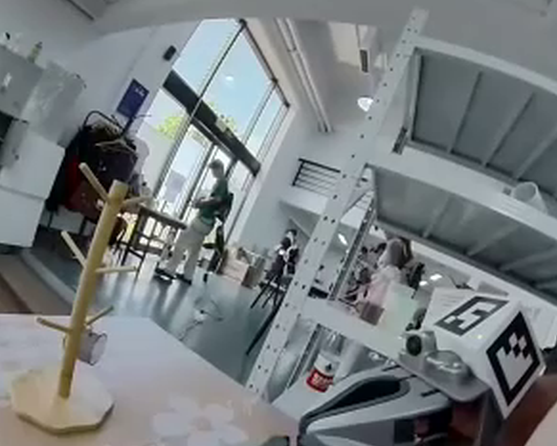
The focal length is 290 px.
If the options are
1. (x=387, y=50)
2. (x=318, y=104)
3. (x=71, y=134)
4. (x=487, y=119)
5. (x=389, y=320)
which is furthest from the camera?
(x=318, y=104)

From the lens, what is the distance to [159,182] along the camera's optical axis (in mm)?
4542

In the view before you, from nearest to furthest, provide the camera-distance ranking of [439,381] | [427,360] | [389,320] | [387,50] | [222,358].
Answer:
[439,381], [427,360], [389,320], [222,358], [387,50]

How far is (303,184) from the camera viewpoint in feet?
23.21

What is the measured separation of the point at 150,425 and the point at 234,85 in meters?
5.71

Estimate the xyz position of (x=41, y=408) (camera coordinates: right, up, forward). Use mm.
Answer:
(-341, -235, 287)

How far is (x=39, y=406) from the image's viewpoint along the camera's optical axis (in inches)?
11.34

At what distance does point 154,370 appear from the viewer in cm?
54.4

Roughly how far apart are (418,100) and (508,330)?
1109 millimetres

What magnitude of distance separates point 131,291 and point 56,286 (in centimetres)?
70.1

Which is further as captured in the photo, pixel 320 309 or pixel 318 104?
pixel 318 104

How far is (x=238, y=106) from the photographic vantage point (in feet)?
18.31

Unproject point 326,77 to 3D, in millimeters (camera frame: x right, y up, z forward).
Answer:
(994, 3217, 6255)

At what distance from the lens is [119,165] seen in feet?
9.40

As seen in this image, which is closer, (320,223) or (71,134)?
(320,223)

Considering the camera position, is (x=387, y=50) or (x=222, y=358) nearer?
(x=222, y=358)

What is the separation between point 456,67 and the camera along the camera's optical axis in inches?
31.78

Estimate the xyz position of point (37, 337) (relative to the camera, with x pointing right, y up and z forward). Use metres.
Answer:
(-0.494, -0.202, 0.463)

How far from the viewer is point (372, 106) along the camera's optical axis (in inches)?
30.63

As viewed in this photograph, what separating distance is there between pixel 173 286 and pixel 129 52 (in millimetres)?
2853

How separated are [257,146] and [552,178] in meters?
5.90

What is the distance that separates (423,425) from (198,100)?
16.917 ft

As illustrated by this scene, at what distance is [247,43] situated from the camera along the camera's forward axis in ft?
17.09
